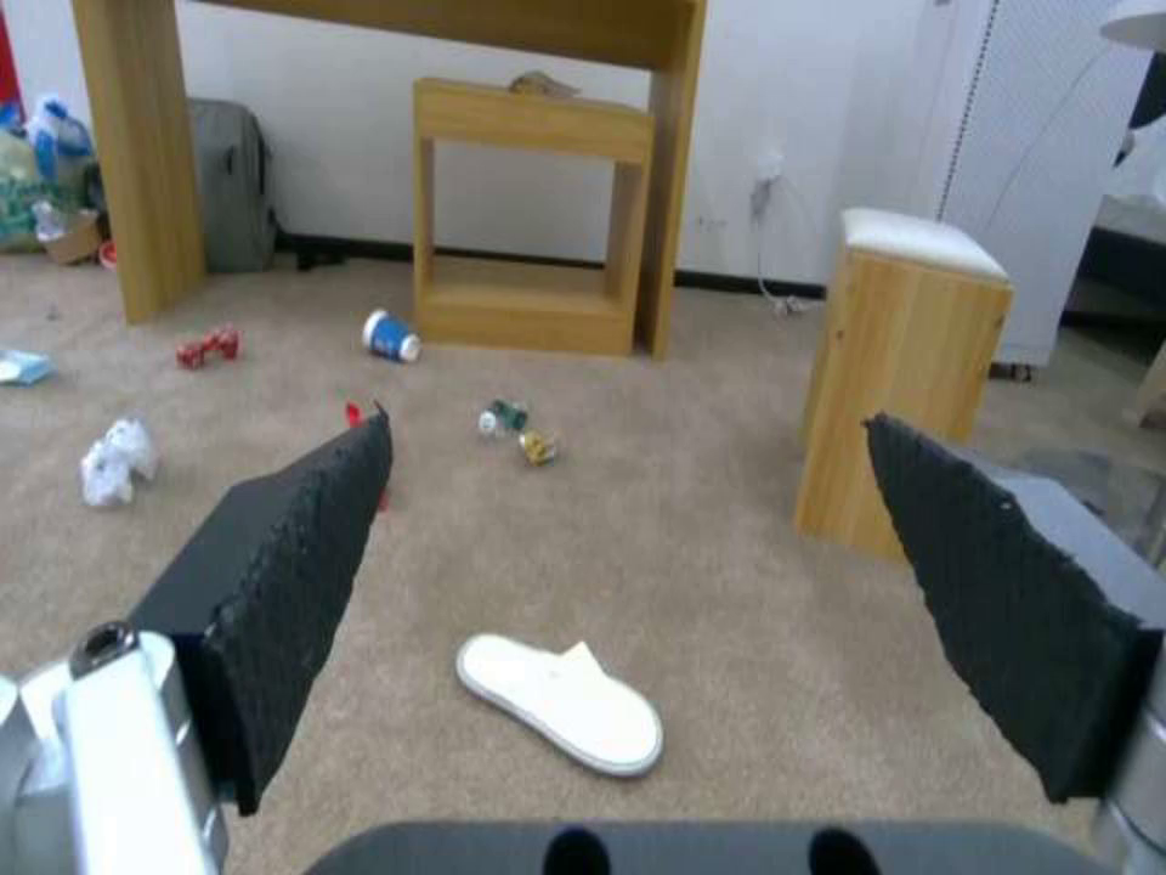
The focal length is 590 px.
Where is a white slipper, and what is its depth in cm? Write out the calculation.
Pixel: (560, 694)
Endpoints: (479, 635), (659, 752)
Size in the image = sqrt((659 - 479)^2 + (752 - 635)^2) = 215 px
True size ≈ 25.5 cm
Distance = focal length * true size / size in the image = 590 * 25.5 / 215 = 70.0 cm
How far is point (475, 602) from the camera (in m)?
0.843
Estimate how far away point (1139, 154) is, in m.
2.156
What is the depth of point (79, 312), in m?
1.417
